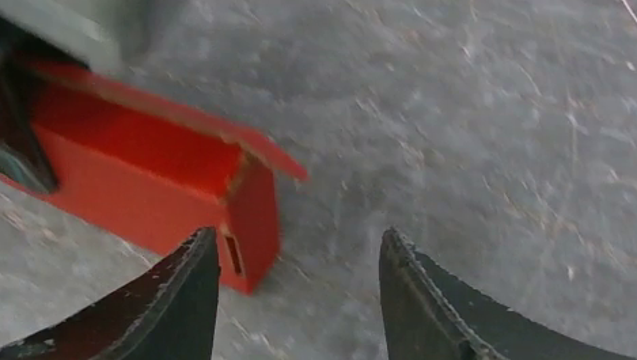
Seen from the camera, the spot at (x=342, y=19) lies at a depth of 296 millimetres.
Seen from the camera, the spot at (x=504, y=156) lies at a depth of 263 millimetres.
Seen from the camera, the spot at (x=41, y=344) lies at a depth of 76 millimetres.
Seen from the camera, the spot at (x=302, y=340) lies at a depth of 229 millimetres.
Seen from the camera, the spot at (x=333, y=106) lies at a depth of 274 millimetres.
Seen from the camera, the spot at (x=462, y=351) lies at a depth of 74 millimetres.
